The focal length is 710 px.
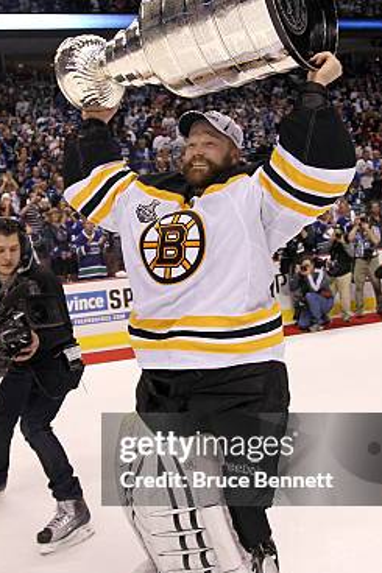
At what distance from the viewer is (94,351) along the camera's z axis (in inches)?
314

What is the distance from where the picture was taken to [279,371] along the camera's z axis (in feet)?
6.73

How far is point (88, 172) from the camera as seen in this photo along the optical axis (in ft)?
7.44

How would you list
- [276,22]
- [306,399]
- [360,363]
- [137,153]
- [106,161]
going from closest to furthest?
[276,22] < [106,161] < [306,399] < [360,363] < [137,153]

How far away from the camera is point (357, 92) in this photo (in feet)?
62.5

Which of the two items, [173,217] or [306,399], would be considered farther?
[306,399]

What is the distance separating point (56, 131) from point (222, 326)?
1240 cm

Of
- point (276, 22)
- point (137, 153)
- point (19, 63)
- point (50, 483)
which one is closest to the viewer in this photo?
point (276, 22)

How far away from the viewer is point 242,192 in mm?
1958

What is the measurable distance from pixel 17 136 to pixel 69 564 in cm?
1155

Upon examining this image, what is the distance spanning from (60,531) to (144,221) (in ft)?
5.67

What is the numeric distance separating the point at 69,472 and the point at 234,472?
152 centimetres

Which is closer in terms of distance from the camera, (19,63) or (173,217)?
(173,217)

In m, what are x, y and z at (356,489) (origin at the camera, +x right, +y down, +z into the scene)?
(0.85, 1.05, 3.66)

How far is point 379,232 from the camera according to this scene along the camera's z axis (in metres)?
9.61

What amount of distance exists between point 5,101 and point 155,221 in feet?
47.5

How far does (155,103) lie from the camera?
615 inches

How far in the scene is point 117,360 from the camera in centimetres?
719

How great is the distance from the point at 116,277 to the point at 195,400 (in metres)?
6.32

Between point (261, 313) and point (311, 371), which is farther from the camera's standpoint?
point (311, 371)

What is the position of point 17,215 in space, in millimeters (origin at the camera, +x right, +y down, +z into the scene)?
(-2241, -917, 9135)

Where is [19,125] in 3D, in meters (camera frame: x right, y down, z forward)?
(-3.42, -3.22, 14.12)

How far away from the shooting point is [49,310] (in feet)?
10.6
